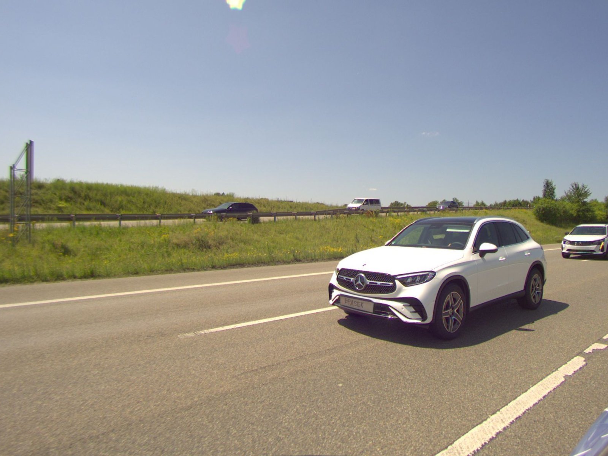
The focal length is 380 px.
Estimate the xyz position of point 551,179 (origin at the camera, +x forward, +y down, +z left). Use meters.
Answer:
(65.19, -8.30, -43.60)

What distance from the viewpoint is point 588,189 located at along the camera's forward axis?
6704cm

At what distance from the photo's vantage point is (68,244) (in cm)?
1544

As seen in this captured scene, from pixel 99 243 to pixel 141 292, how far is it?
9185 millimetres

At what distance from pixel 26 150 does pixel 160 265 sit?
830cm

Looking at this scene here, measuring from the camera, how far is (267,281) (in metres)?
10.1

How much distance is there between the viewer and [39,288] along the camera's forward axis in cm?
905

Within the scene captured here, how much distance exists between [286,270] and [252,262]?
2.32 m

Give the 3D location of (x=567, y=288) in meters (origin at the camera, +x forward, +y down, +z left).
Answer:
(8.83, 1.39, -6.26)

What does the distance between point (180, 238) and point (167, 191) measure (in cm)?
1936

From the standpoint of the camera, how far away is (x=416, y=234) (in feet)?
23.4

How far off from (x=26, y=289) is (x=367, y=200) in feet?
121

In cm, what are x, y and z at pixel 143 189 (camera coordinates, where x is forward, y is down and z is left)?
(3390, -331, 1424)

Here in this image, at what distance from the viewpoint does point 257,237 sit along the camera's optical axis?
2130cm

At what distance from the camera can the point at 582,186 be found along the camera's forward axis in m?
67.5

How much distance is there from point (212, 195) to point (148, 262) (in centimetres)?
2508

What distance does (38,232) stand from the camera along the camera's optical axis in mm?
16367

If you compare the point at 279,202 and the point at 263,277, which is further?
the point at 279,202

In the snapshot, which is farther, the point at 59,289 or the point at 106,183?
the point at 106,183

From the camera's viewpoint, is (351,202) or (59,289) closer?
(59,289)

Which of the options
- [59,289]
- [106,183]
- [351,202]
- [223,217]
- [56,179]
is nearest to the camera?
[59,289]

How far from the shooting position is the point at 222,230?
2136 cm

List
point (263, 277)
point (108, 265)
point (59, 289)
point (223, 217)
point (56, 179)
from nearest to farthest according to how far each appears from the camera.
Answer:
point (59, 289) → point (263, 277) → point (108, 265) → point (223, 217) → point (56, 179)
